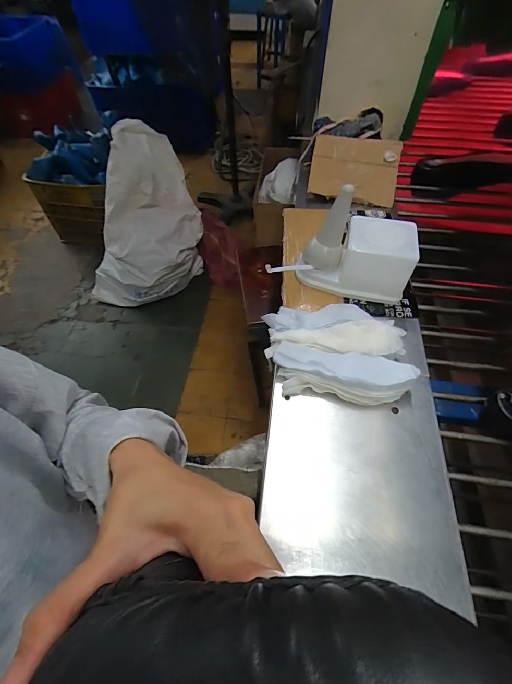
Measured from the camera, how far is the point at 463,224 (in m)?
0.848

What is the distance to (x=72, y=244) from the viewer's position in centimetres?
192.8

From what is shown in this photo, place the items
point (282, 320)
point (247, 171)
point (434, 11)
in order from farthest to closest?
point (247, 171), point (434, 11), point (282, 320)

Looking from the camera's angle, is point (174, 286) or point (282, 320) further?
point (174, 286)

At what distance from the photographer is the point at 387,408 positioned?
492 millimetres

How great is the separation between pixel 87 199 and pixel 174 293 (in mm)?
640

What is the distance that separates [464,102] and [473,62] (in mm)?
536

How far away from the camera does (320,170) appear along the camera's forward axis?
772 millimetres

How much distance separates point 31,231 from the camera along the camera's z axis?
201.9 cm

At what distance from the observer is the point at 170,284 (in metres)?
1.537

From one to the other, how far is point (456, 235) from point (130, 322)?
136.7 cm

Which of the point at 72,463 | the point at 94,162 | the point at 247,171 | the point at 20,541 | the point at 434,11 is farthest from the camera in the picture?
the point at 247,171

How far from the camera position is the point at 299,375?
482mm

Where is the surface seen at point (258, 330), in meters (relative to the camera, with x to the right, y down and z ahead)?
(0.006, -0.031, 0.875)

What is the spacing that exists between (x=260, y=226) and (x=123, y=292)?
0.742 metres

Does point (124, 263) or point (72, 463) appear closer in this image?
point (72, 463)

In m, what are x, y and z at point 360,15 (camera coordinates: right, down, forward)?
(0.224, -0.698, 0.686)

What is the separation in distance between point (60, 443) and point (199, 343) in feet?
3.983

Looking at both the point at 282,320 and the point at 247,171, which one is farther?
the point at 247,171

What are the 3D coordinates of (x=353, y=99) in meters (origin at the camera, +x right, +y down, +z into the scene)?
(0.255, -0.633, 0.838)

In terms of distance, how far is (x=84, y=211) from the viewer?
1.701 m

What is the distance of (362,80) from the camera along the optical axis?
79.7 cm

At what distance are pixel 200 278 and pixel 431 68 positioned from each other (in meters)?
1.228
